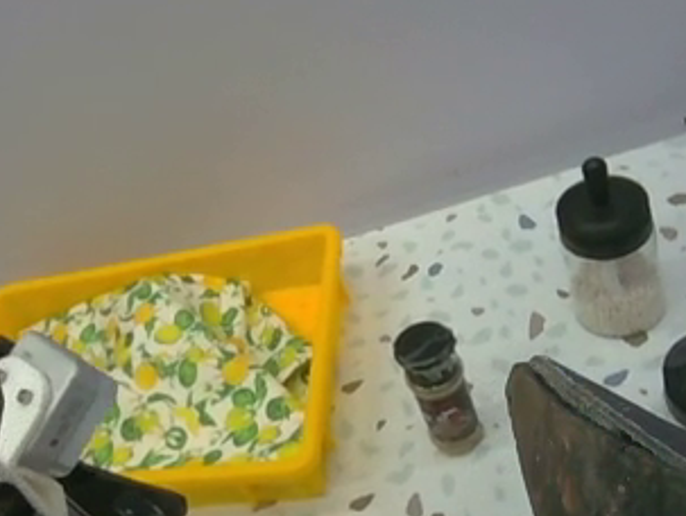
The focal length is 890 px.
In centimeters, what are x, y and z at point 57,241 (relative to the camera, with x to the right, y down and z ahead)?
(-28.5, -1.7, 86.7)

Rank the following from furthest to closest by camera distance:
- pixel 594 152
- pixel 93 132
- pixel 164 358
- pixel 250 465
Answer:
pixel 594 152 → pixel 93 132 → pixel 164 358 → pixel 250 465

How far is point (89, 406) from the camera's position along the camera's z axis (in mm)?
319

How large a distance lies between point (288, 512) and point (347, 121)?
0.347 metres

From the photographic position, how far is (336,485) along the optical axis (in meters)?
0.666

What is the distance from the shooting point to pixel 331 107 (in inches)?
31.28

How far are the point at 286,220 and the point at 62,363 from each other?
22.46 inches

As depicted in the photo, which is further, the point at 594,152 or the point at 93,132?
the point at 594,152

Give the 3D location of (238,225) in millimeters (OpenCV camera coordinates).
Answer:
(-103, -32, 873)

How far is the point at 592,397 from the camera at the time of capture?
0.403ft

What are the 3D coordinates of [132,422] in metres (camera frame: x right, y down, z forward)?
(-0.175, 0.136, 0.724)

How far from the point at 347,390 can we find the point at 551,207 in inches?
9.68

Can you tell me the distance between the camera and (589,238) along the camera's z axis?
622 mm

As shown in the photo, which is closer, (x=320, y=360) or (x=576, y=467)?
(x=576, y=467)

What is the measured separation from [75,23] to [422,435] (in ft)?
1.414

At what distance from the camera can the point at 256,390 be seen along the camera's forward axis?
70.8 centimetres

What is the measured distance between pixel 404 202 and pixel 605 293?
26.7cm

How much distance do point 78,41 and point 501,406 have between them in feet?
1.473

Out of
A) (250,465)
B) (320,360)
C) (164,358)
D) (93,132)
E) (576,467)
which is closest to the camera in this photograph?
(576,467)

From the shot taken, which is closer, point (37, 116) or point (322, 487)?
point (322, 487)

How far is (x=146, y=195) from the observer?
839 millimetres

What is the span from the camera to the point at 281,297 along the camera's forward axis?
82.1 cm

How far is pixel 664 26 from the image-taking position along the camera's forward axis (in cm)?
77.5
